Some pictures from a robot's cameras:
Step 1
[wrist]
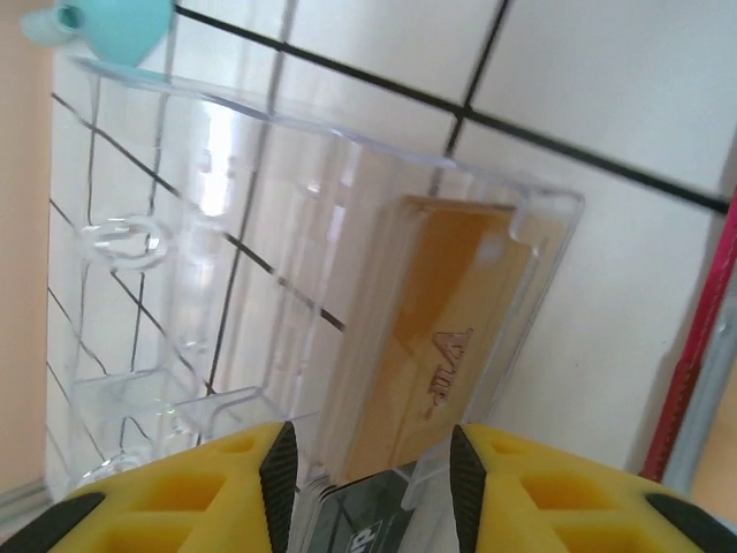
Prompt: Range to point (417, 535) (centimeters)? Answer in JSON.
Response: {"value_cm": 18.7}

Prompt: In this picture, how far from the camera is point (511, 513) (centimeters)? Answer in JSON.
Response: {"value_cm": 5.9}

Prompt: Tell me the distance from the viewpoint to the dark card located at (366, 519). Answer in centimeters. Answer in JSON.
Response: {"value_cm": 15.9}

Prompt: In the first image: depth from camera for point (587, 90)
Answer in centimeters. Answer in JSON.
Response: {"value_cm": 12.6}

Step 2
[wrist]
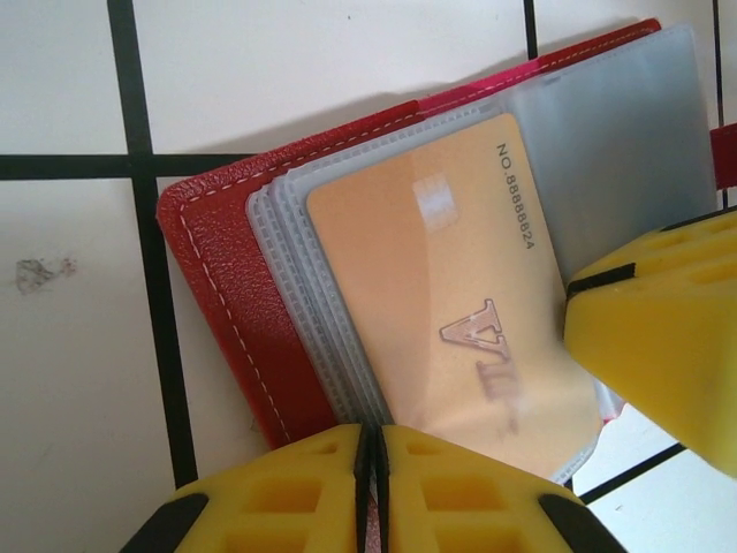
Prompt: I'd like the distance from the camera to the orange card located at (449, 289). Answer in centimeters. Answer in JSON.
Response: {"value_cm": 9.4}

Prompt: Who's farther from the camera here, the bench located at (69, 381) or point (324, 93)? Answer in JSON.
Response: {"value": "point (324, 93)"}

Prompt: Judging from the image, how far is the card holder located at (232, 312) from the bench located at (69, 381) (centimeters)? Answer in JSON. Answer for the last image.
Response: {"value_cm": 2.8}

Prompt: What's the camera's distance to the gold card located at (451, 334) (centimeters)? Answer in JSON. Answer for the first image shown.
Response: {"value_cm": 12.8}

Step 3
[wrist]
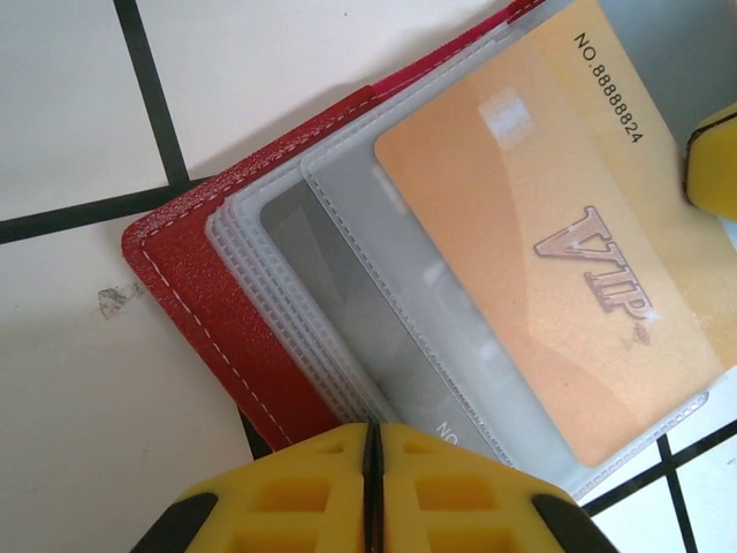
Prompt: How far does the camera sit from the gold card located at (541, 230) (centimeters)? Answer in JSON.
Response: {"value_cm": 9.5}

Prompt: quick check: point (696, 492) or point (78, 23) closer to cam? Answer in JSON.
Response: {"value": "point (78, 23)"}

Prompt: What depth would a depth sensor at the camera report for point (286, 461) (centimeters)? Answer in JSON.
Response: {"value_cm": 7.3}

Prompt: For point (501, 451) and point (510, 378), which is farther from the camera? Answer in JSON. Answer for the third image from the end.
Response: {"value": "point (510, 378)"}

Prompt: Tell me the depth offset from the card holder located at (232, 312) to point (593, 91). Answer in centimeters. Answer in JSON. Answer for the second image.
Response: {"value_cm": 3.6}

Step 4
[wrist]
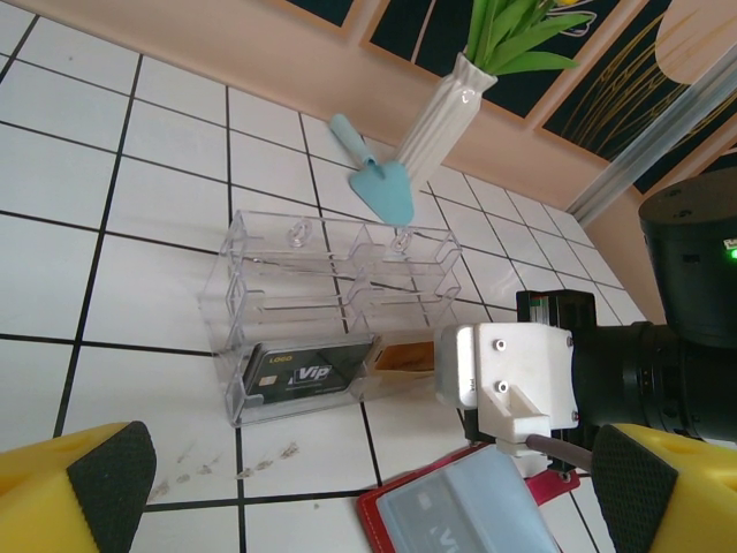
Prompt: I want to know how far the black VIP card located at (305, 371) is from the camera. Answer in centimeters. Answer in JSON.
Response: {"value_cm": 30.9}

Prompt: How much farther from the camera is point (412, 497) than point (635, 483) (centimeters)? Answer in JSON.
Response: {"value_cm": 23.6}

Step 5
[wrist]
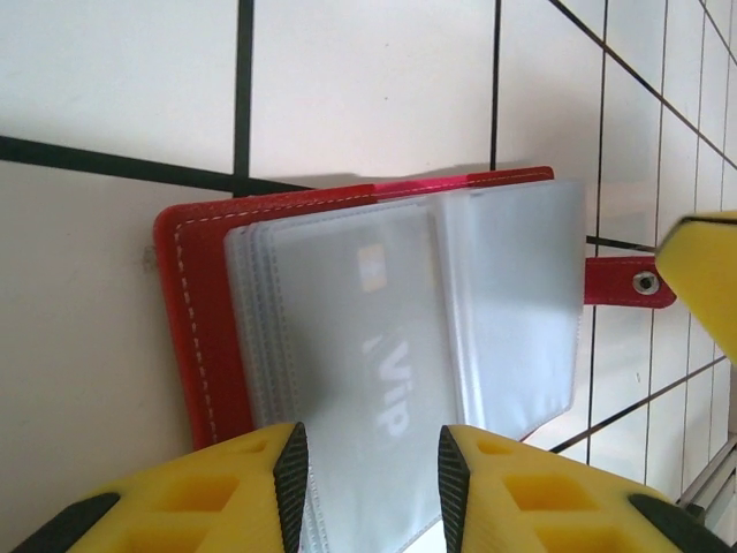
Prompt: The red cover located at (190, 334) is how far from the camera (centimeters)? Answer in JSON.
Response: {"value_cm": 8.8}

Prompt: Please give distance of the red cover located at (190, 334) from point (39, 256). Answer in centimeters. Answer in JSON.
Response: {"value_cm": 2.8}

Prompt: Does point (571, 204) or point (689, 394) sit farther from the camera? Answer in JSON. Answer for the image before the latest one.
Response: {"value": "point (571, 204)"}

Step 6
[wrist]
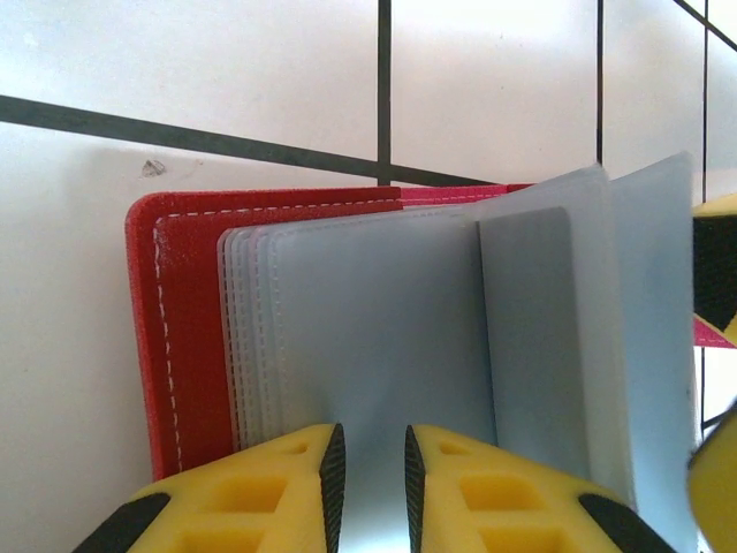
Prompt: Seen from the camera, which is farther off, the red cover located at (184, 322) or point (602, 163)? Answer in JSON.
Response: {"value": "point (602, 163)"}

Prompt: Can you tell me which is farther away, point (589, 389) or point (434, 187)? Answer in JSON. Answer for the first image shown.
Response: {"value": "point (434, 187)"}

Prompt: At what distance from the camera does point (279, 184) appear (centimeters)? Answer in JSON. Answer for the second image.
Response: {"value_cm": 7.9}

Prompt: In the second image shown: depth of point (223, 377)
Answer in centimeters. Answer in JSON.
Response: {"value_cm": 8.5}

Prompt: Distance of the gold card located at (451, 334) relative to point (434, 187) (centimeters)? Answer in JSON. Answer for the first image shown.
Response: {"value_cm": 5.8}

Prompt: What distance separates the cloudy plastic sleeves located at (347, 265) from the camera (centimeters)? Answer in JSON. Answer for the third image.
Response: {"value_cm": 8.6}

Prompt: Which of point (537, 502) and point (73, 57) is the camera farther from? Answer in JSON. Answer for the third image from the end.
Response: {"value": "point (73, 57)"}

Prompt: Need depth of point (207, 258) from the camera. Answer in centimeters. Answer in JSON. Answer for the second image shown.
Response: {"value_cm": 7.7}

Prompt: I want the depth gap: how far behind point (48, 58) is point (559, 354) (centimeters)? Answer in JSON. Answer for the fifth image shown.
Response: {"value_cm": 9.9}

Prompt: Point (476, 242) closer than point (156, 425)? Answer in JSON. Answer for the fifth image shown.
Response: {"value": false}

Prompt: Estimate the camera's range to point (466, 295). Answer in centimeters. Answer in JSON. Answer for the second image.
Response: {"value_cm": 9.6}

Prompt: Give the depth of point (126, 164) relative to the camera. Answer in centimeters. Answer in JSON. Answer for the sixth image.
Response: {"value_cm": 7.8}

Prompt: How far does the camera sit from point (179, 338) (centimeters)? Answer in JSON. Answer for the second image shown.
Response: {"value_cm": 8.1}

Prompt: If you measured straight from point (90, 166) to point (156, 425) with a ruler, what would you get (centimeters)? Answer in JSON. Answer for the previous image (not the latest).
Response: {"value_cm": 5.1}

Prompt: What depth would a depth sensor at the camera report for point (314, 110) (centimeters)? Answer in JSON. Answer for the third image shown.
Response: {"value_cm": 9.8}

